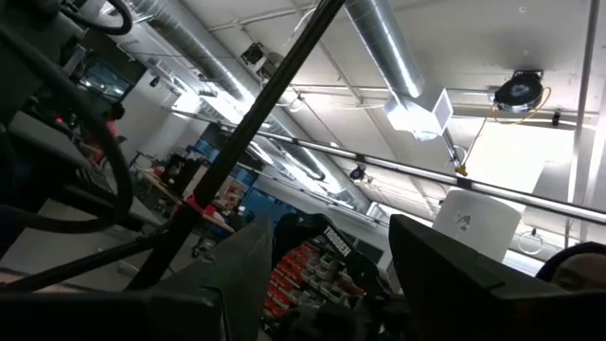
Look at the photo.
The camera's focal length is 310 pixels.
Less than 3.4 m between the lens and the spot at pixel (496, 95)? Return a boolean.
True

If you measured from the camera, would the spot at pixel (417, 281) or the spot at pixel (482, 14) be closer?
Of the spot at pixel (482, 14) and the spot at pixel (417, 281), the one nearer the lens is the spot at pixel (417, 281).

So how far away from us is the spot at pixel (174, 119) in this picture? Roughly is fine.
From where the picture was taken, the spot at pixel (174, 119) is about 5.3 m away.

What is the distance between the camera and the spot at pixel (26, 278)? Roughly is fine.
The spot at pixel (26, 278) is at a depth of 0.5 m.

